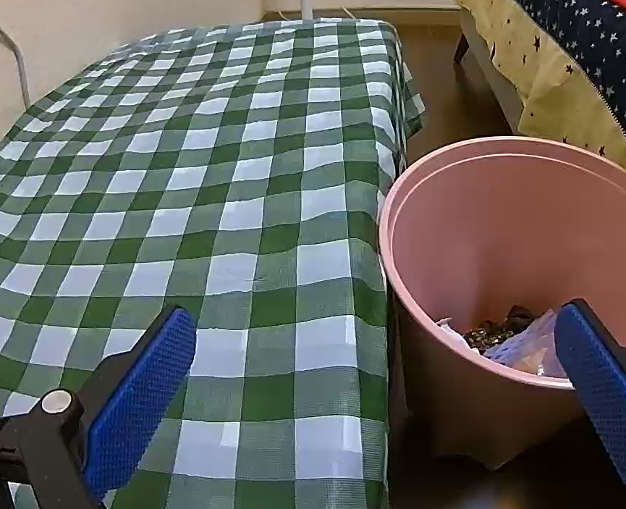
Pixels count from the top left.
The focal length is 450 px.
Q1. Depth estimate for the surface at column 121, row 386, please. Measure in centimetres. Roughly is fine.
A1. 8

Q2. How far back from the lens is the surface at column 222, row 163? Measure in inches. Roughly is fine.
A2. 15

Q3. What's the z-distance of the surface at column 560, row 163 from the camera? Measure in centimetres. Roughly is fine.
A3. 36

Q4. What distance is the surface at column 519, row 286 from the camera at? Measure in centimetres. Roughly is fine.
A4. 45

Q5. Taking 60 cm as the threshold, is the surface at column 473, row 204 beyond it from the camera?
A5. no

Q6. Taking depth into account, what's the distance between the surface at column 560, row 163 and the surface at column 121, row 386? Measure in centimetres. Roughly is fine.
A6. 40

